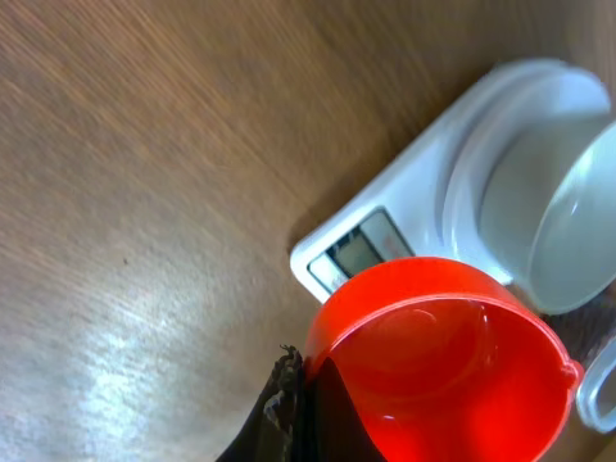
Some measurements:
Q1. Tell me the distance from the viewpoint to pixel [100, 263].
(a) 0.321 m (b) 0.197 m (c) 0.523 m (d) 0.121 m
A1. (b)

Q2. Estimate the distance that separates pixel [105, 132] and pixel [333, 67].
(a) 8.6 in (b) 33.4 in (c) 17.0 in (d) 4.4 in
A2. (d)

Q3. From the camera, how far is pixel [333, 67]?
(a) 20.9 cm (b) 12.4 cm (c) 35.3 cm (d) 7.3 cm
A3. (a)

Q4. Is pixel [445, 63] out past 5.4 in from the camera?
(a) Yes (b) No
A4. (a)

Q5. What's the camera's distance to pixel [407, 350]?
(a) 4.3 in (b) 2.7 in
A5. (a)

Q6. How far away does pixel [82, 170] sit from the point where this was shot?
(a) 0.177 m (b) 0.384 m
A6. (a)

